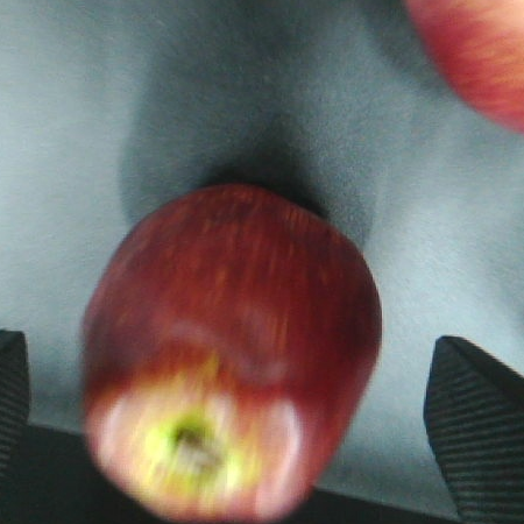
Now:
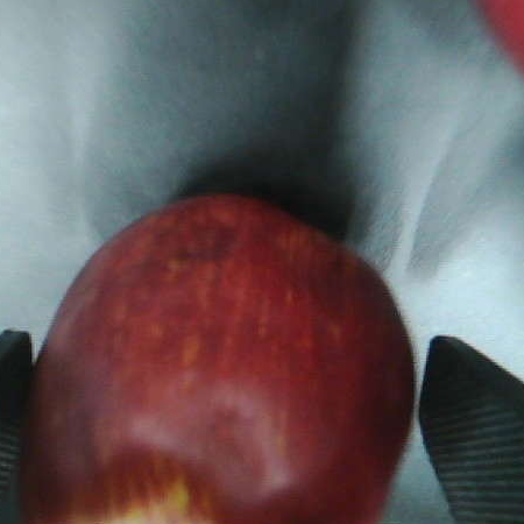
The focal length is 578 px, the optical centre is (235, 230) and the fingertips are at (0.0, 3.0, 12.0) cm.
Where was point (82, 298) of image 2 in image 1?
[135, 247]
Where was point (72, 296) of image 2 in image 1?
[126, 247]
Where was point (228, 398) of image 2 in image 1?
[246, 310]
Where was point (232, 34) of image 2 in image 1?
[246, 62]
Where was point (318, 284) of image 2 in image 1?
[312, 245]
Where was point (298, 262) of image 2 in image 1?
[298, 229]
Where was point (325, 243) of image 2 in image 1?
[317, 220]
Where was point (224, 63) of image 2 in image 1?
[239, 84]
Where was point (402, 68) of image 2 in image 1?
[373, 91]
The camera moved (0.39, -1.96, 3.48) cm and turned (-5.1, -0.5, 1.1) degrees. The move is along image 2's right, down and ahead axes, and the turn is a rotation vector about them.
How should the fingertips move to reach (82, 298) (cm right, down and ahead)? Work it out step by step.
Match in image 1: (135, 247)
Lens distortion: small
Corrected for the turn = (135, 247) rotated by (5.1, 0.5, -1.1) degrees = (140, 197)
Parallax in y = 197 - 298 = -101 px
Pixels from centre = 197 - 230 = -33 px
Depth = (focal length × move down - pixels from centre × move ahead) / parallax = (578 × (-1.96) - (-33) × 3.48) / (-101) = (-1132.88 - (-114.84)) / (-101) = -1018.04 / (-101) = 10.1 cm
Right of the camera = (x - centre x) × depth / focal length = (82 - 235) × 10.1 / 578 = -2.7 cm
Down from the camera = (y - centre y) × depth / focal length = (298 - 230) × 10.1 / 578 = 1.2 cm
From the fingertips = (right, down, depth) - fingertips = (-2.7, 1.2, 10.1) - (0.0, 3.0, 12.0) = (-2.7, -1.8, -1.9) cm
Is that point where the fingertips would close? no
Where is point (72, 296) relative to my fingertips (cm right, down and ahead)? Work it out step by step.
Match in image 1: (126, 247)
Lens distortion: small
Corrected for the turn = (126, 247) rotated by (5.1, 0.5, -1.1) degrees = (131, 198)
Parallax in y = 198 - 296 = -98 px
Pixels from centre = 198 - 230 = -32 px
Depth = (focal length × move down - pixels from centre × move ahead) / parallax = (578 × (-1.96) - (-32) × 3.48) / (-98) = (-1132.88 - (-111.36)) / (-98) = -1021.52 / (-98) = 10.4 cm
Right of the camera = (x - centre x) × depth / focal length = (72 - 235) × 10.4 / 578 = -2.9 cm
Down from the camera = (y - centre y) × depth / focal length = (296 - 230) × 10.4 / 578 = 1.2 cm
From the fingertips = (right, down, depth) - fingertips = (-2.9, 1.2, 10.4) - (0.0, 3.0, 12.0) = (-2.9, -1.8, -1.6) cm
Is that point where the fingertips would close? no
